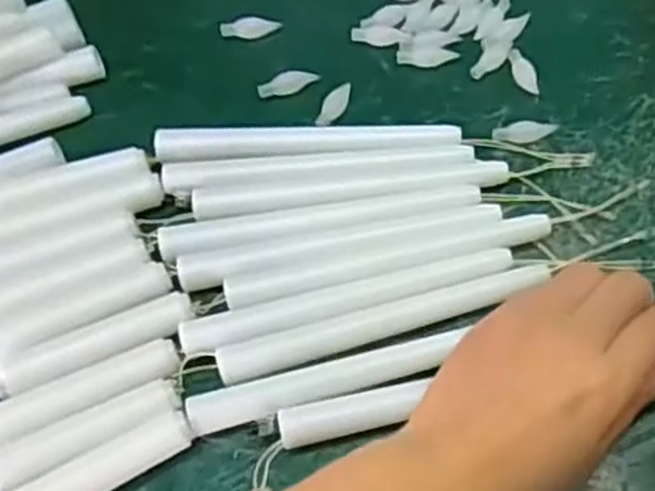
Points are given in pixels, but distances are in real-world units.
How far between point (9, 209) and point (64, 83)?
0.081 metres

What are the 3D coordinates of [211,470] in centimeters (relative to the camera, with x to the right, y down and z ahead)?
(-4.9, 9.6, 35.0)

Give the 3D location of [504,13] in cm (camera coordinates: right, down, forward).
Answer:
(9.6, -12.4, 44.7)

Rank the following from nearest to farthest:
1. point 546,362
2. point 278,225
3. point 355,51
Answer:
point 546,362 < point 278,225 < point 355,51

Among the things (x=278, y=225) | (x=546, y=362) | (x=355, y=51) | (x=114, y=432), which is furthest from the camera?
(x=355, y=51)

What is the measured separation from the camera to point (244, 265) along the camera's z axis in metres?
0.384

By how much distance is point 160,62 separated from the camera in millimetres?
467

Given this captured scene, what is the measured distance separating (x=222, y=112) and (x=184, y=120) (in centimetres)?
2.0

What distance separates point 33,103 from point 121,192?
3.17 inches

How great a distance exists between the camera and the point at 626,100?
0.412 metres

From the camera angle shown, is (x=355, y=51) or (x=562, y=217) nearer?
(x=562, y=217)

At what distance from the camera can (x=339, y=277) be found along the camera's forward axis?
1.240 ft

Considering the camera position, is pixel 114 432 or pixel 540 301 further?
pixel 114 432

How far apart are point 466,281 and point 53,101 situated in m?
0.238

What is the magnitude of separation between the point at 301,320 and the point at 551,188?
13.7cm

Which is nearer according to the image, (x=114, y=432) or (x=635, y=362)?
(x=635, y=362)

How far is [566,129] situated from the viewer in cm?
40.9

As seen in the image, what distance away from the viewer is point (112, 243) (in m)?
0.403

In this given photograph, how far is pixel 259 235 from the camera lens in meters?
0.392

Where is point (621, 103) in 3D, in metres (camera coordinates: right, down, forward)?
(0.150, -0.072, 0.412)

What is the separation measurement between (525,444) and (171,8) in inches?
12.83

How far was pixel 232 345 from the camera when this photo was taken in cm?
36.1

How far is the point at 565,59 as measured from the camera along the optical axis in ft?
1.408
